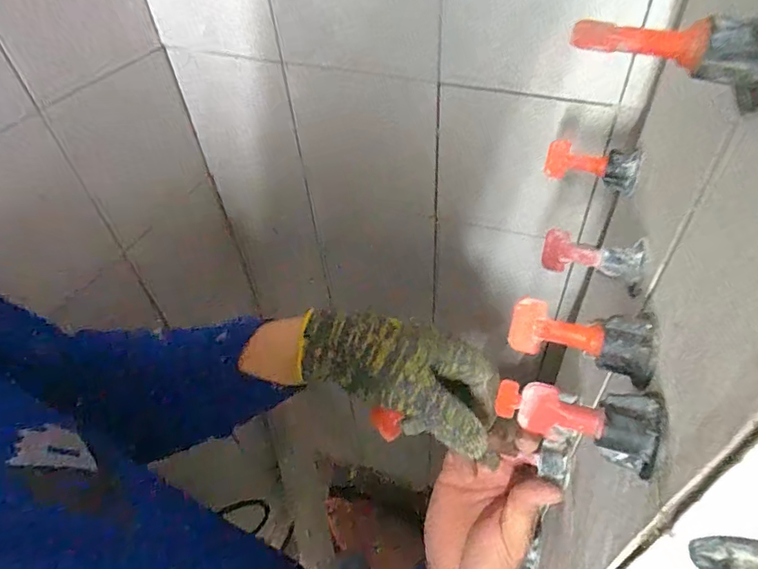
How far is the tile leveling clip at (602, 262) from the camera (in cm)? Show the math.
Edges: (541, 254), (644, 269)
True size ≈ 5.4 cm
Size in the image = √((644 - 541)² + (269 - 254)²) = 104 px
Focal length ≈ 460 px
Distance = focal length × true size / size in the image = 460 × 5.4 / 104 = 23.9 cm
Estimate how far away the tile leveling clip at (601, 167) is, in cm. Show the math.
Edges: (546, 154), (638, 173)
True size ≈ 6.4 cm
Size in the image = √((638 - 546)² + (173 - 154)²) = 94 px
Distance = focal length × true size / size in the image = 460 × 6.4 / 94 = 31.3 cm
